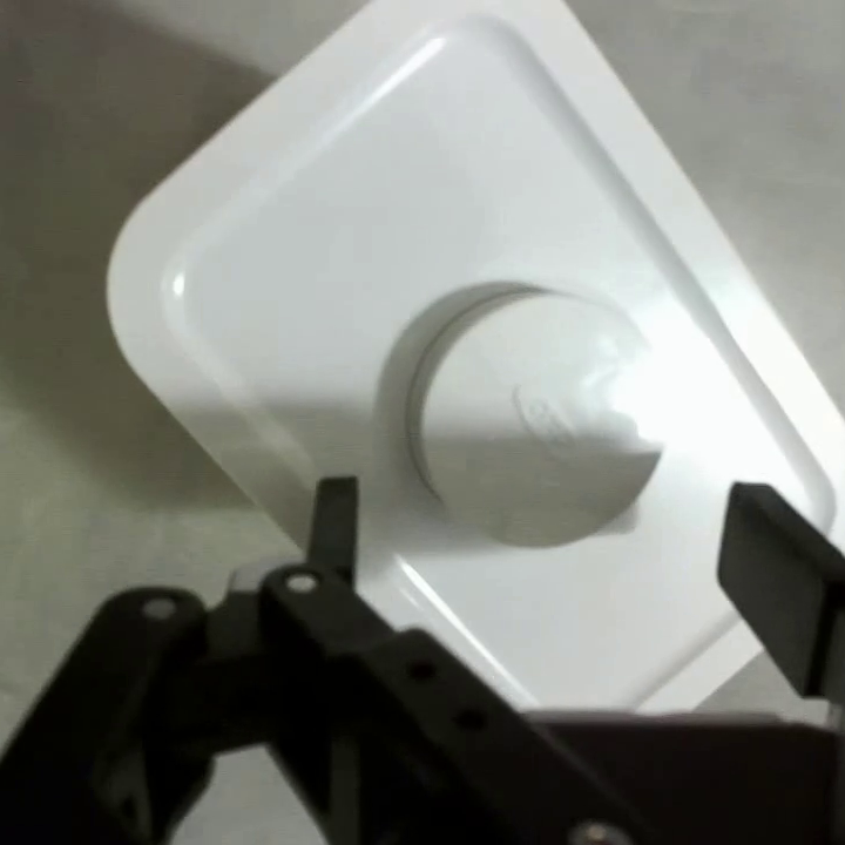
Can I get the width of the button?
Just about 43 mm.
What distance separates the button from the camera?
Close to 163 mm.
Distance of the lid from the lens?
161 mm or so.
